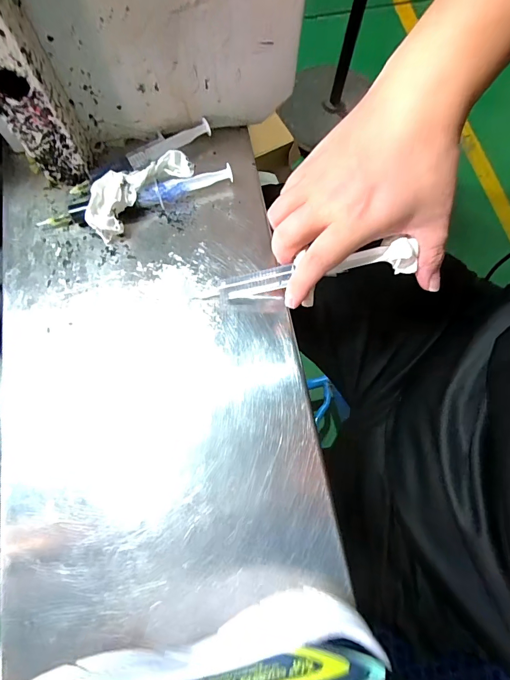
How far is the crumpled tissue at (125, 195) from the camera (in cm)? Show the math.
Edge pixels: (89, 227), (179, 150)
Actual size ≈ 10.6 cm
Size in pixels = sqrt((179 - 89)^2 + (227 - 150)^2) = 118 px
Focal length ≈ 360 px
Distance from the camera = focal length * actual size / size in pixels = 360 * 10.6 / 118 = 32.3 cm
